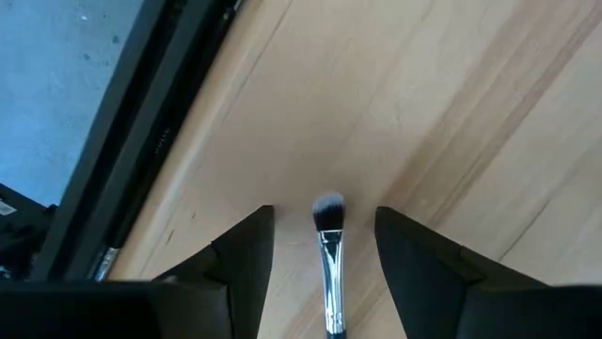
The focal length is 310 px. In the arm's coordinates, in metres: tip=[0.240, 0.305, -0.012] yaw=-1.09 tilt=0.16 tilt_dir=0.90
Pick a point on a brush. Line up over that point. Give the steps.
Brush: at (328, 250)
Spot straight below the gripper: (329, 219)
Offset right in the image ≈ 0.000 m
Offset up in the image ≈ -0.013 m
Image right, in the arm's axes = (cos(yaw), sin(yaw)) = (cos(-1.09), sin(-1.09)) = (0.462, -0.887)
Image up, in the arm's axes = (-sin(yaw), cos(yaw)) = (0.887, 0.462)
Move = offset right × image right + offset up × image up = 0.000 × (0.462, -0.887) + (-0.013) × (0.887, 0.462) = (-0.012, -0.006) m
Goal = tip + move = (0.240, 0.305) + (-0.012, -0.006) = (0.228, 0.299) m
Length of the move = √((-0.012)² + (-0.006)²) = 0.013 m
Already lined up (within 0.02 m)? 0.013 < 0.02, so yes
